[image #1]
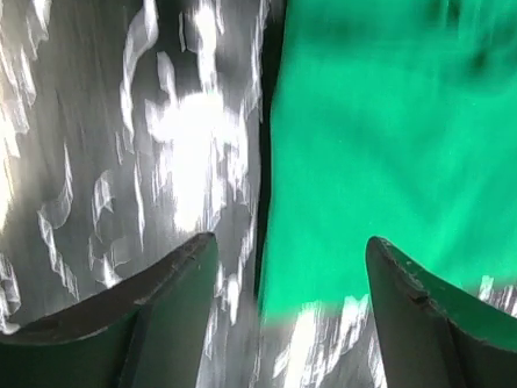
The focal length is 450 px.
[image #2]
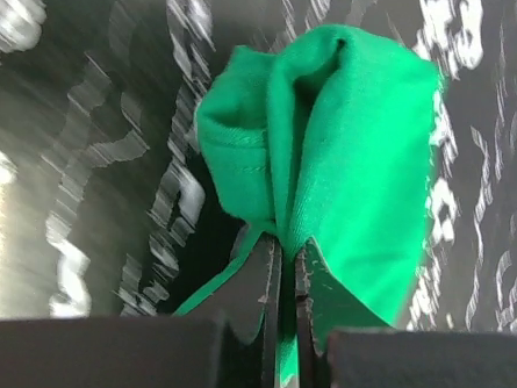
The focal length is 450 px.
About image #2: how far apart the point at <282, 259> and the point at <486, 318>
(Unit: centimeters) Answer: 30.9 cm
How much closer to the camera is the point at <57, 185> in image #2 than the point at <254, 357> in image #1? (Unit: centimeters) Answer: 7.8 cm
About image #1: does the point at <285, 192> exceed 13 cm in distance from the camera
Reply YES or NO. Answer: YES
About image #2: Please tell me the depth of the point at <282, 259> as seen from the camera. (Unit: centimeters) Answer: 11.8 cm
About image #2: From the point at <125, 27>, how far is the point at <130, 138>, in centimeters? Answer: 5.9 cm
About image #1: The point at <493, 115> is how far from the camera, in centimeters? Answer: 25.0 cm
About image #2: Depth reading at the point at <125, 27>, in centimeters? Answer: 24.3 cm
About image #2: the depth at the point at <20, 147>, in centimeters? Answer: 23.6 cm
